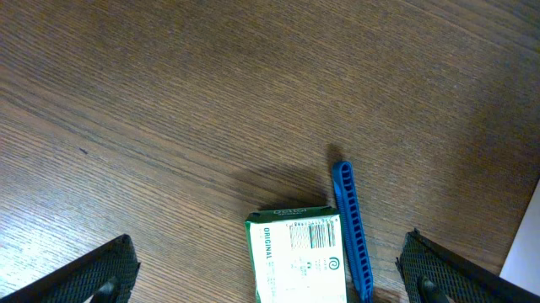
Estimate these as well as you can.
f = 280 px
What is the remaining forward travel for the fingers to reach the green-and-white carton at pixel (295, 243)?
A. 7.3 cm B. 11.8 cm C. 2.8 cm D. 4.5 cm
D.
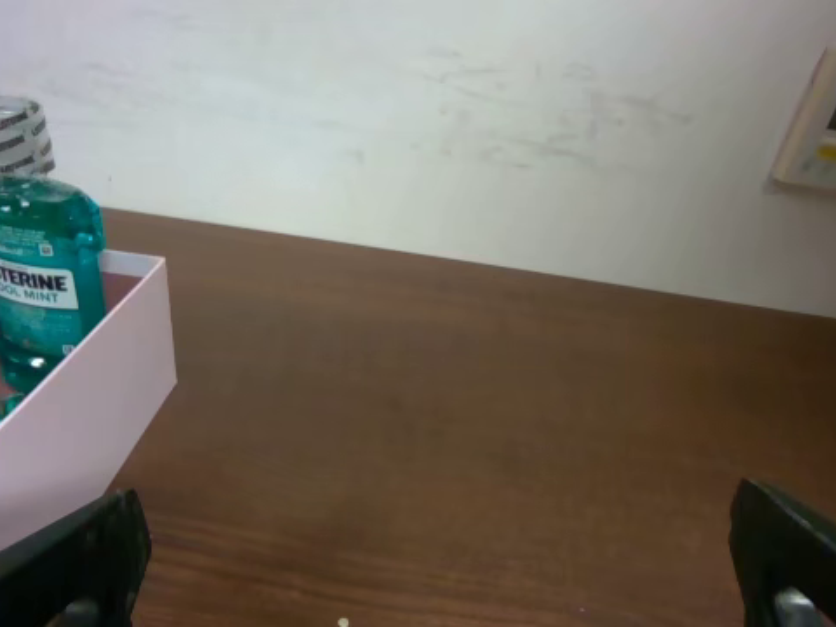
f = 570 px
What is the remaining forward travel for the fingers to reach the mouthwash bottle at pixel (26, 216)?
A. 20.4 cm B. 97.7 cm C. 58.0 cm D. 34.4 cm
A.
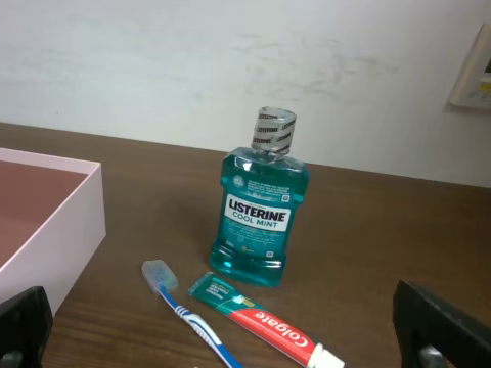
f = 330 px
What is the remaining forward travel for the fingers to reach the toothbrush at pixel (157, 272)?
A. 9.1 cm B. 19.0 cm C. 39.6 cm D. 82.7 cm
B.
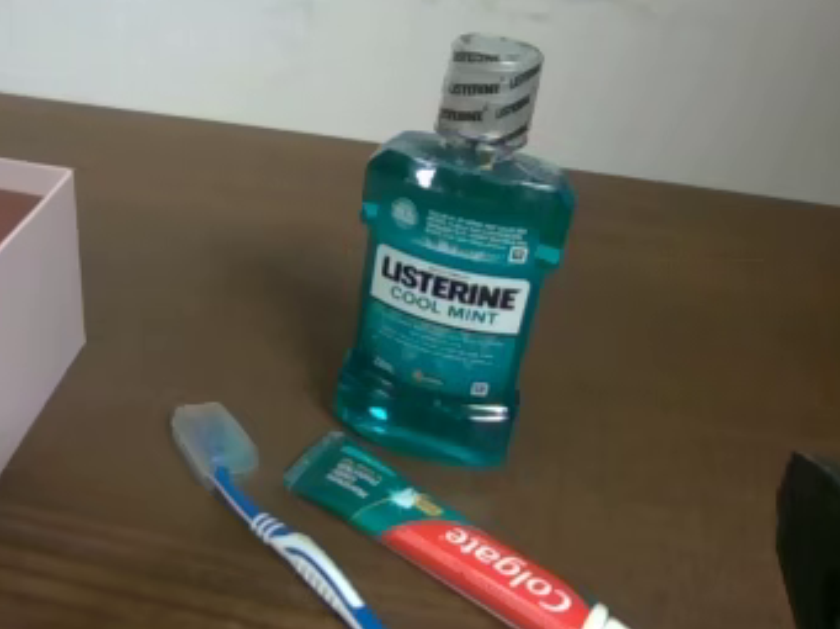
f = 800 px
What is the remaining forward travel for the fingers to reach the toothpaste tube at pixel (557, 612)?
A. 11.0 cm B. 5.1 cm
A.
